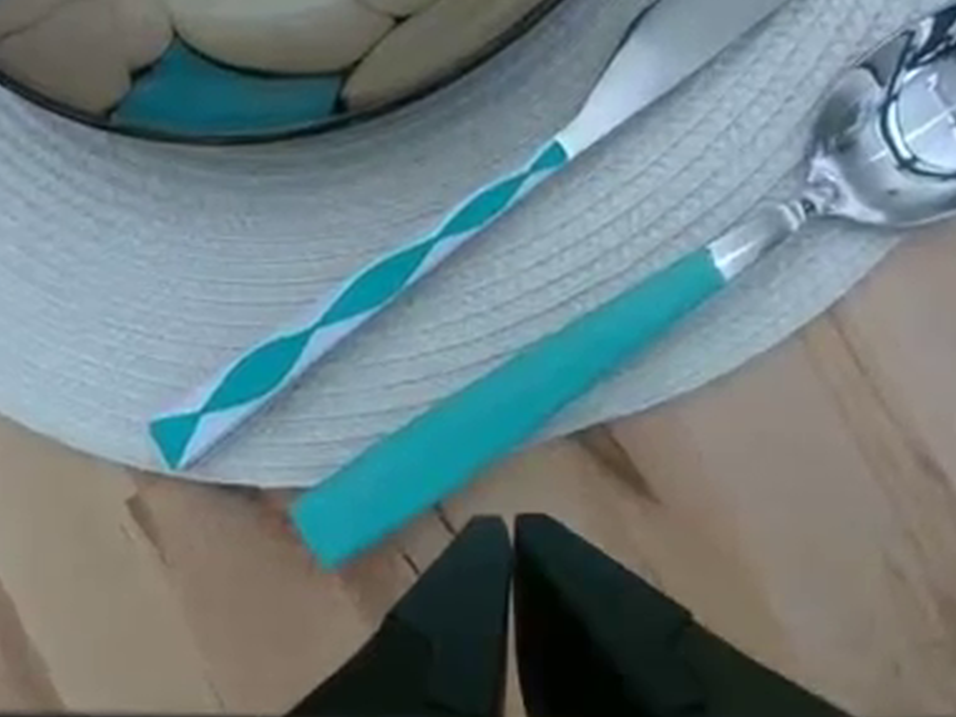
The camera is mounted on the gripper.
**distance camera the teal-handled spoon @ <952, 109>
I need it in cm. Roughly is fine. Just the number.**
16

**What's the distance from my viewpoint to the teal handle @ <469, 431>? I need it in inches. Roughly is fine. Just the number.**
7

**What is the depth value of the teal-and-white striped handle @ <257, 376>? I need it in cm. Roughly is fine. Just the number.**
19

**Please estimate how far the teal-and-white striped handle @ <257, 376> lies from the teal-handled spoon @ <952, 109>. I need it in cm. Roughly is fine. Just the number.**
16

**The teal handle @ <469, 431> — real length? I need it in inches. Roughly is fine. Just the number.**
4

